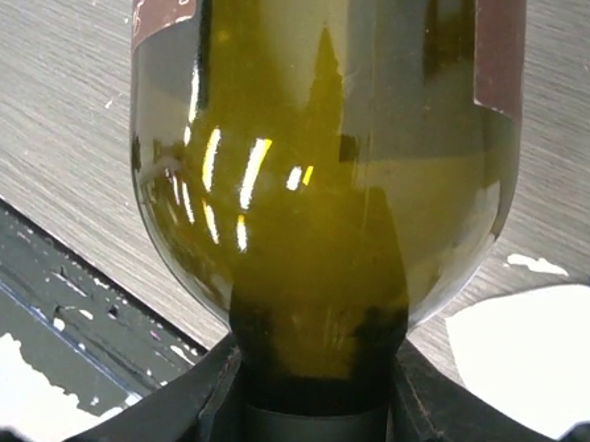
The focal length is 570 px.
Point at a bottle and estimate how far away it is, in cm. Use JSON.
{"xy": [327, 58], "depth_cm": 7.8}
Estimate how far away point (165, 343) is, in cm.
40.2
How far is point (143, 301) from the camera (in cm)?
40.8
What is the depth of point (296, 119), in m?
0.080
